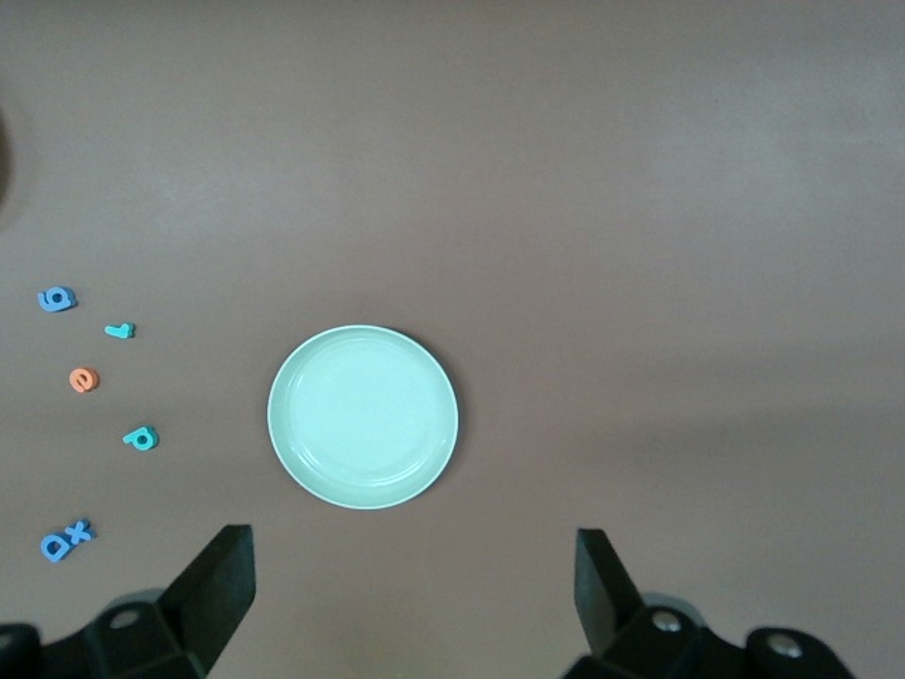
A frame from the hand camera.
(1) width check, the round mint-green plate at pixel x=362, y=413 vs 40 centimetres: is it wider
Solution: No
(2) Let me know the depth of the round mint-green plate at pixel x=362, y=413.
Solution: The distance between the lens and the round mint-green plate at pixel x=362, y=413 is 23.1 inches.
